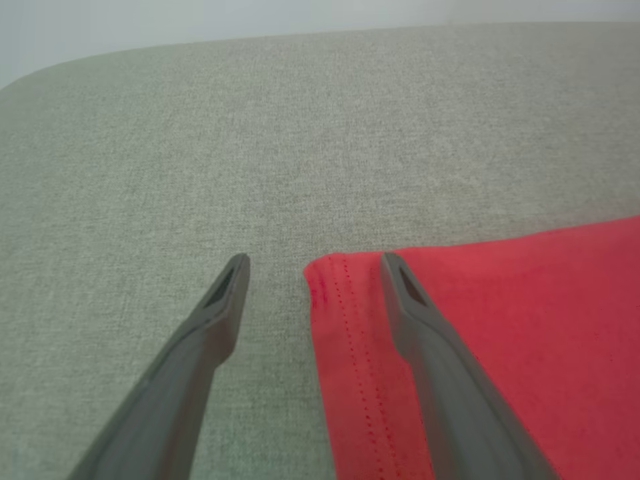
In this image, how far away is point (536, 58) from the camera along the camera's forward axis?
222 millimetres

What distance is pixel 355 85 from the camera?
208mm

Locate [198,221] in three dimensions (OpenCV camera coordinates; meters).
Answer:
(-0.058, -0.009, 0.153)

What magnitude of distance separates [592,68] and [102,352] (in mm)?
325

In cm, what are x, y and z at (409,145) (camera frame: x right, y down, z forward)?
(4.8, -5.0, 17.3)

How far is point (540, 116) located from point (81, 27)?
50.3 cm

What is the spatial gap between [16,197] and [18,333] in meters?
0.090

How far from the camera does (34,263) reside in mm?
147

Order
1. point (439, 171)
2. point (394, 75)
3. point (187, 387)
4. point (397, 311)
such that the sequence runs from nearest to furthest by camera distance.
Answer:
point (187, 387), point (397, 311), point (439, 171), point (394, 75)

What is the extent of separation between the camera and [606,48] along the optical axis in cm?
23.2

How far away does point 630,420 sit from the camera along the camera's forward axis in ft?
0.330

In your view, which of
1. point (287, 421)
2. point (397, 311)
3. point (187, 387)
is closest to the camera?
point (187, 387)

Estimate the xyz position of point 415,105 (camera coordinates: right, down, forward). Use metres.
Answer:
(0.056, -0.079, 0.192)

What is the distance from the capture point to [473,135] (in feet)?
0.576

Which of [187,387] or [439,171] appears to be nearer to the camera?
[187,387]

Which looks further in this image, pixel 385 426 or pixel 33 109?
pixel 33 109

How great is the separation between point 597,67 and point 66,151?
1.143 ft

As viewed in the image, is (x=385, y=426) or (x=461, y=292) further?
(x=461, y=292)

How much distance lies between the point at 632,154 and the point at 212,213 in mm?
216

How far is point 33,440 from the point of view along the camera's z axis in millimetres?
107

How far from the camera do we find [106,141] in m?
0.194

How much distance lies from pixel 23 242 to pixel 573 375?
0.248 metres

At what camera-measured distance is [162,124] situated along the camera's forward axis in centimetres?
19.8
